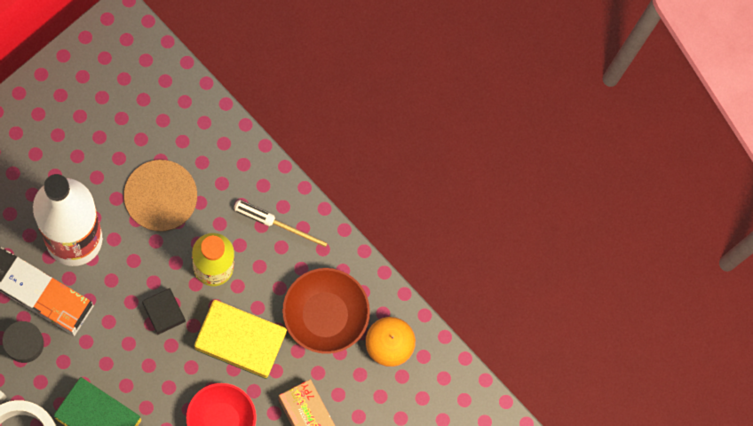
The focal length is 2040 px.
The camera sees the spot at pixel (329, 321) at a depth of 2.74m.
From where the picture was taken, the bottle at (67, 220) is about 2.53m away.
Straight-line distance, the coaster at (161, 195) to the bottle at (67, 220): 0.25m.
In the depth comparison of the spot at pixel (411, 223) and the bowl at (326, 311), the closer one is the bowl at (326, 311).
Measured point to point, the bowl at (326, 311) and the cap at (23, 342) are 0.40m apart.
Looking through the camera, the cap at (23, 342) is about 2.67m away.
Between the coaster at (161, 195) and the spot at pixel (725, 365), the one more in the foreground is the coaster at (161, 195).
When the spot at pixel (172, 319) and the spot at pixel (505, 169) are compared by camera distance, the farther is the spot at pixel (505, 169).
